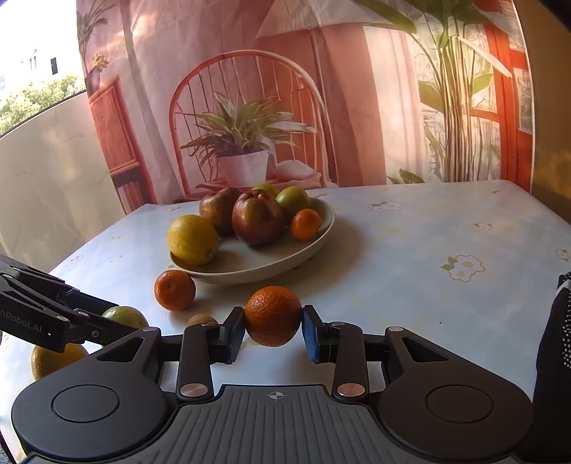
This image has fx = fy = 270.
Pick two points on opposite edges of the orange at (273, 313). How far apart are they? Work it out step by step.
Physical span ≈ 3.2 cm
Edges: (273, 286), (273, 346)
Span in pixels = 346 - 286 = 60 px
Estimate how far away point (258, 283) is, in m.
0.249
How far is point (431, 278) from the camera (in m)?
0.197
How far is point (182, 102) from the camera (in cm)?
56.4
